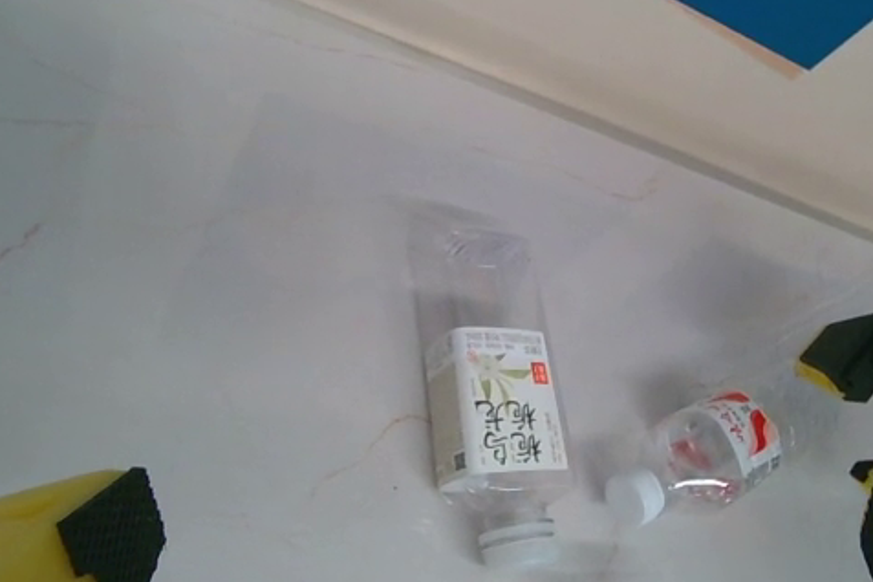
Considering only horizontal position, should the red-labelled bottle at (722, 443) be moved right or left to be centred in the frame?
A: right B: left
B
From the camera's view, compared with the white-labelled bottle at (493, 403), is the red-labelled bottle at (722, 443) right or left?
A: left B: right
B
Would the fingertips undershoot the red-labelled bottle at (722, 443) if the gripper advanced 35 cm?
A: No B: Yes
A
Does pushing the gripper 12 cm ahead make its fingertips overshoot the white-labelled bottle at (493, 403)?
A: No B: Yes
A
